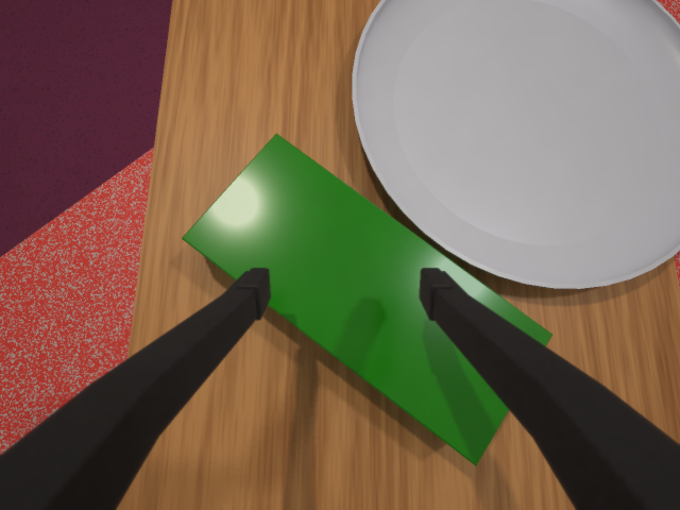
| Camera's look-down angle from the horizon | 77 deg |
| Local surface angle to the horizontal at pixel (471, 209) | 0 deg |
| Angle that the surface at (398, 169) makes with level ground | 21 deg |
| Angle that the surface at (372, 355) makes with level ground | 0 deg |
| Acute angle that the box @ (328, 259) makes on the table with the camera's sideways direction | 37 deg |
